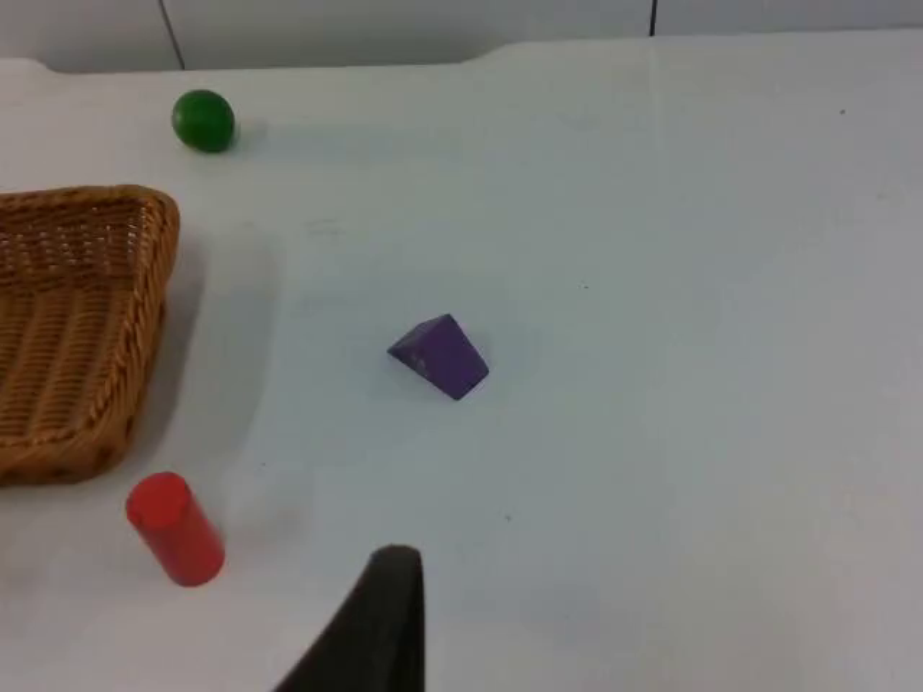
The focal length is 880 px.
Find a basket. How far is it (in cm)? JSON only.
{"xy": [88, 253], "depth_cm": 55.9}
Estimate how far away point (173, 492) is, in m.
0.401
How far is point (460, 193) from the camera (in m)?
0.619
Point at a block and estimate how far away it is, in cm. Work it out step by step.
Position in the image: (434, 349)
Opposite edges: (423, 375), (464, 337)
Apparent size = √((464 - 423)² + (375 - 337)²) = 56 px
Physical size ≈ 3.2 cm
Depth = focal length × physical size / apparent size = 880 × 3.2 / 56 = 50.3 cm
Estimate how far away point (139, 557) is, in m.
0.451
